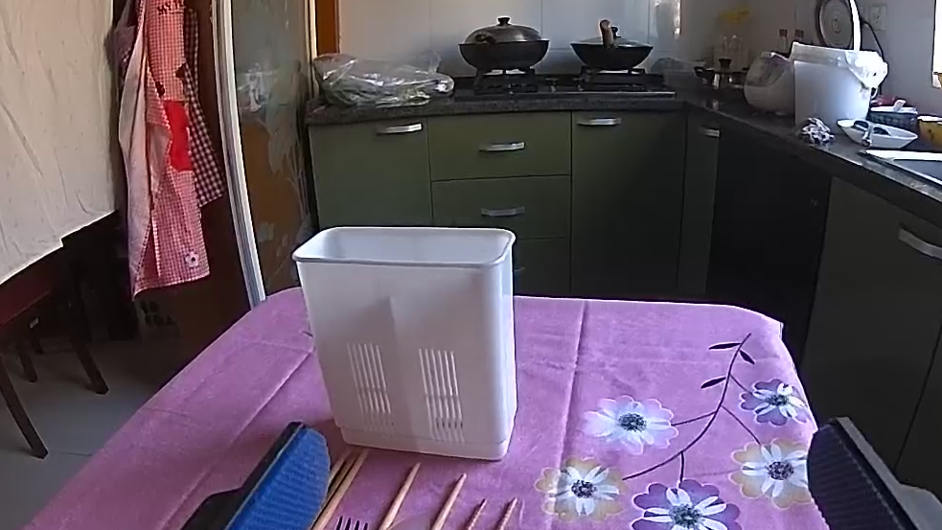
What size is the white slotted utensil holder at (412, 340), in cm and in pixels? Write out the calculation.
Physical size ≈ 16.5 cm
Edges: (405, 227), (405, 450)
Size in pixels = 450 - 227 = 223 px
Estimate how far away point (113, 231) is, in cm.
180.3
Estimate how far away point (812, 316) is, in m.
1.24
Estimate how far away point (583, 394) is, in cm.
49.5
